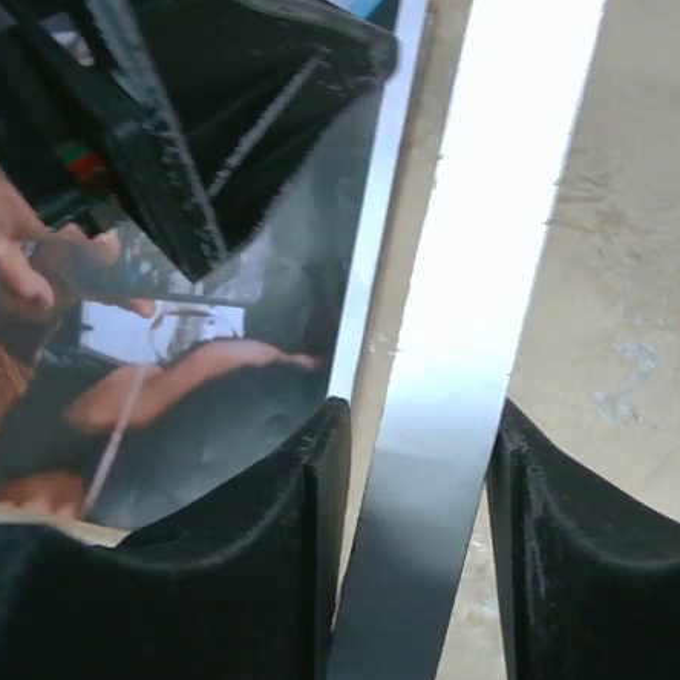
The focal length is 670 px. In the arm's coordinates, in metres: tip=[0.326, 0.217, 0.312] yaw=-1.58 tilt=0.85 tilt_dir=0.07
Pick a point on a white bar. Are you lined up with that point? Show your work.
White bar: pixel (535, 9)
Going straight down, the gripper lands at: (417, 409)
Error right in the picture ≈ 0.022 m
Error up in the picture ≈ 0.070 m
Picture right, in the arm's axes = (cos(yaw), sin(yaw)) = (cos(-1.58), sin(-1.58)) = (-0.009, -1.000)
Picture up, in the arm's axes = (-sin(yaw), cos(yaw)) = (1.000, -0.009)
Move = error right × picture right + error up × picture up = 0.022 × (-0.009, -1.000) + 0.070 × (1.000, -0.009) = (0.070, -0.023) m
New position = tip + move = (0.326, 0.217) + (0.070, -0.023) = (0.396, 0.194) m
Length of the move = √(0.070² + (-0.023)²) = 0.074 m
Lined up (within 0.02 m)? 0.074 ≥ 0.02, so no
